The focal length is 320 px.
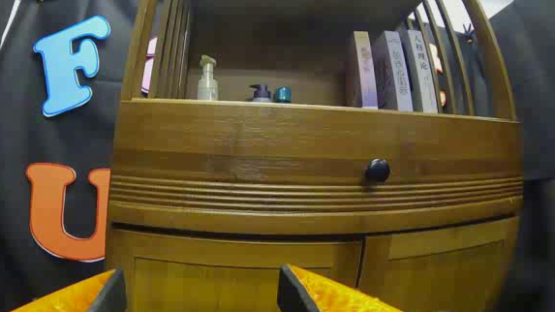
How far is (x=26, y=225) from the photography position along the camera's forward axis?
1.843ft

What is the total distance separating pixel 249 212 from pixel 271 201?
0.02 m

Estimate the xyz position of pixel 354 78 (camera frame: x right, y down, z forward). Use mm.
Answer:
(158, -172, 591)

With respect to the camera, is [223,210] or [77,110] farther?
[77,110]

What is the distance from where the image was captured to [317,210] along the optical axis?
297mm

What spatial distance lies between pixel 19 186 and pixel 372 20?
0.99 meters

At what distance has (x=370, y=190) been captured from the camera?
1.019ft

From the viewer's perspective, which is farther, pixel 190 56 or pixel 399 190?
pixel 190 56

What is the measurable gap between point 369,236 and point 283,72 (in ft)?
1.65

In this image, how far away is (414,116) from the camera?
332 mm

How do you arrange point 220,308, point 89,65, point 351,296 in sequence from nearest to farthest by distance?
point 351,296
point 220,308
point 89,65

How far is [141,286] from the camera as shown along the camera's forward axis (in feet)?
0.85

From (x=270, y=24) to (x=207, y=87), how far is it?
0.25 metres

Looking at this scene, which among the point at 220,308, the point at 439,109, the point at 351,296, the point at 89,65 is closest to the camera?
the point at 351,296

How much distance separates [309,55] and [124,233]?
0.61 meters

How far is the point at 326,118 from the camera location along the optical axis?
31.4 cm

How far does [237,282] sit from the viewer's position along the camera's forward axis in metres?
0.28

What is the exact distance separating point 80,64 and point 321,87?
621 mm

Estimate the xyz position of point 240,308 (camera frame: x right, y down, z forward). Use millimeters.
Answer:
(-29, 178, 282)

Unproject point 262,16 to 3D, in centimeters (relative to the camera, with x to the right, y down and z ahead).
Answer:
(-2.1, -36.3, 65.1)

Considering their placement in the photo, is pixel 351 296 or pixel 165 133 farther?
pixel 165 133

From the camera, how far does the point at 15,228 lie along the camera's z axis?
0.55 meters

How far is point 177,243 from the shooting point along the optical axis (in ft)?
0.88
